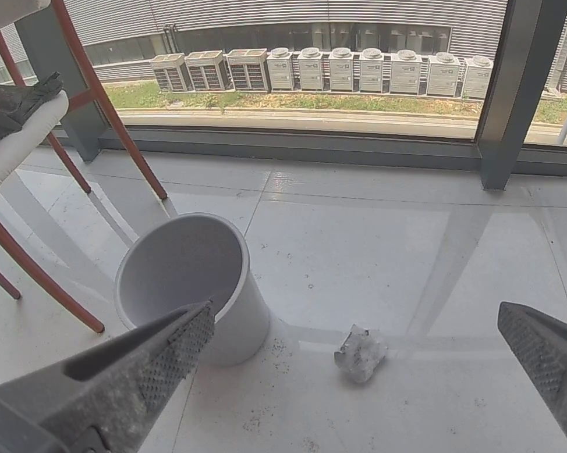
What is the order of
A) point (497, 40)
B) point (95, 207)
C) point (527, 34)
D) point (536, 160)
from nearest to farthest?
1. point (527, 34)
2. point (497, 40)
3. point (536, 160)
4. point (95, 207)

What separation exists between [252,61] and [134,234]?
0.61m

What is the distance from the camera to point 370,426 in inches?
19.29

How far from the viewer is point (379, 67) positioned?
72.0 cm

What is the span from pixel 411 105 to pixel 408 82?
78 millimetres

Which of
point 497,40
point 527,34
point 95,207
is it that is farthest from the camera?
point 95,207

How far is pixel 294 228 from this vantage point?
79.1 centimetres

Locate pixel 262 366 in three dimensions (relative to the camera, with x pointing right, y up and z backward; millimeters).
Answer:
(-49, -277, -599)

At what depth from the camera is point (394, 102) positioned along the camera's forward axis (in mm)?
791

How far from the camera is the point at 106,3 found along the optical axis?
78.0cm

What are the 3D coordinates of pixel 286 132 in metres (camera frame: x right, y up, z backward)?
(0.002, 0.305, -0.964)

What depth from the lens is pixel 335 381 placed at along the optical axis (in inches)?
21.79

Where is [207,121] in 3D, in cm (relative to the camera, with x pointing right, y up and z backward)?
(-28.4, 36.3, -105.5)

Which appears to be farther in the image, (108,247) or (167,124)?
(167,124)

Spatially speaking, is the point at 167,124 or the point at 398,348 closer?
the point at 398,348

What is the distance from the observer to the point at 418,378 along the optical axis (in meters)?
0.52

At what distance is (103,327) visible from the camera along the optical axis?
2.292 feet

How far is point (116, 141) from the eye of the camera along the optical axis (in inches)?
44.50

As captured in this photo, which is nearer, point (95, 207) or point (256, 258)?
point (256, 258)

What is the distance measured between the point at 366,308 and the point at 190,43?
34.87 inches

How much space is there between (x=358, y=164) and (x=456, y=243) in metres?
0.38

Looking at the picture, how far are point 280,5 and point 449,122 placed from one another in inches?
23.74

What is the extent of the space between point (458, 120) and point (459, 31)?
0.925ft
